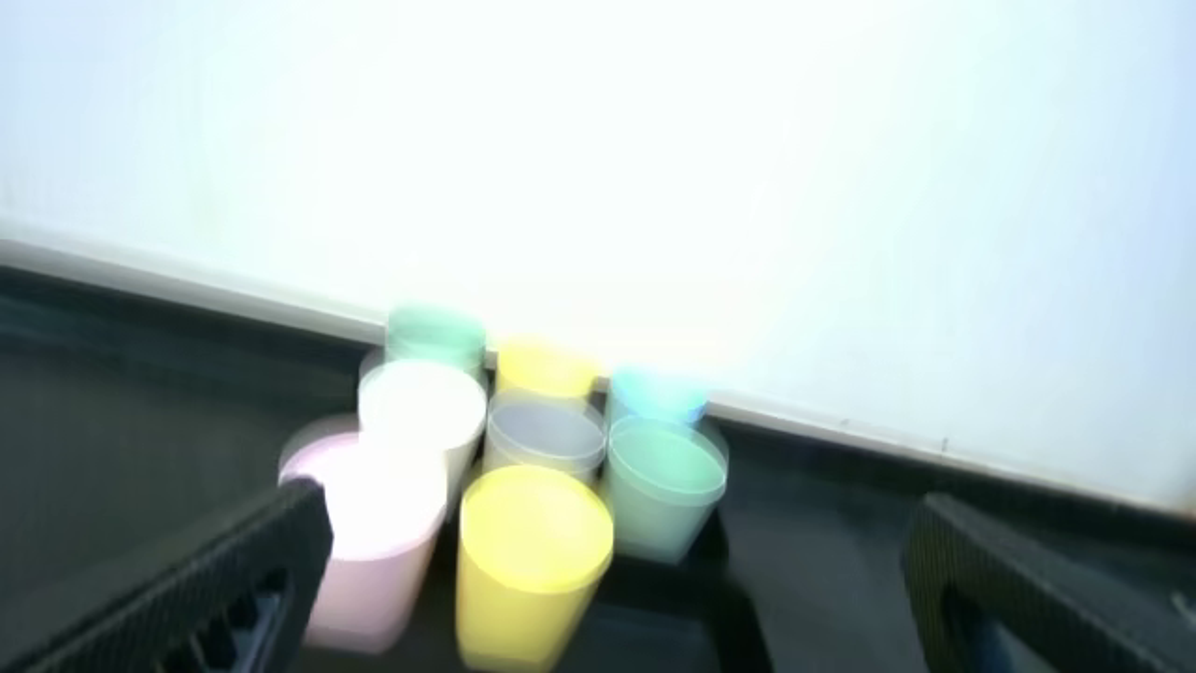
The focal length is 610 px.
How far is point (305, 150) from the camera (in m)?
0.444
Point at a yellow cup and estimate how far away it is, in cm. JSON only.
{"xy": [537, 529], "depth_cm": 31.8}
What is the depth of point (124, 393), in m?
0.421
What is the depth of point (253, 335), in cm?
48.8
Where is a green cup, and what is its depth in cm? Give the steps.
Pixel: (666, 468)
Endpoints: (660, 561), (669, 423)
Apparent size = √((669 − 660)² + (561 − 423)²) = 138 px
Physical size ≈ 8.9 cm
Depth = focal length × physical size / apparent size = 610 × 8.9 / 138 = 39.3 cm
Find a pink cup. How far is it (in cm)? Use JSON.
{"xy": [384, 485], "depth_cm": 31.3}
